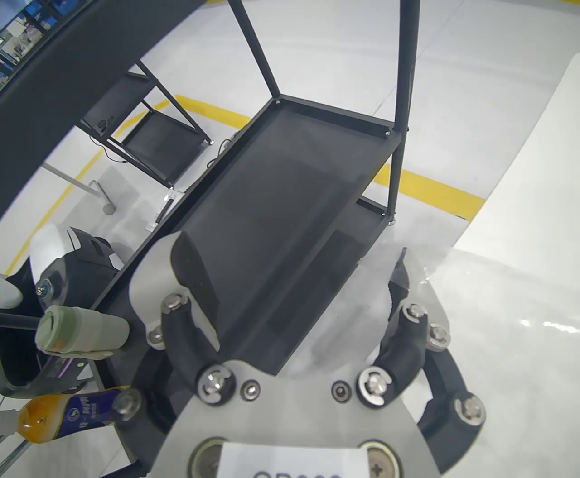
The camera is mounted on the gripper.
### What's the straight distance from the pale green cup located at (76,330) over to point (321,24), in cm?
197 cm

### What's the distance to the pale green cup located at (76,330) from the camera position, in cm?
37 cm

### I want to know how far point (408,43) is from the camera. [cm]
28 cm

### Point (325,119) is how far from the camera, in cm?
51 cm

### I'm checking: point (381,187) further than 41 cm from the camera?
yes

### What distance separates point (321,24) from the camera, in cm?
136 cm

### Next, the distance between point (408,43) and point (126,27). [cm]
35 cm

